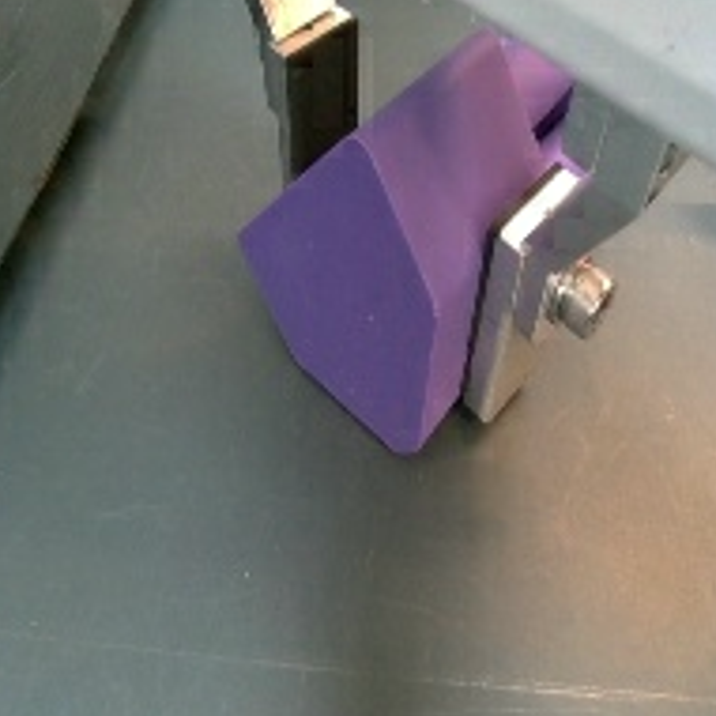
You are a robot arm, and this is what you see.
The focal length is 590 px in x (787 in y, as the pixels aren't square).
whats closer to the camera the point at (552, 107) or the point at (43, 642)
point at (43, 642)
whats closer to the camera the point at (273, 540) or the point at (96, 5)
point at (273, 540)
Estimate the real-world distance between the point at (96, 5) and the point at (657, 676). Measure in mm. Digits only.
222
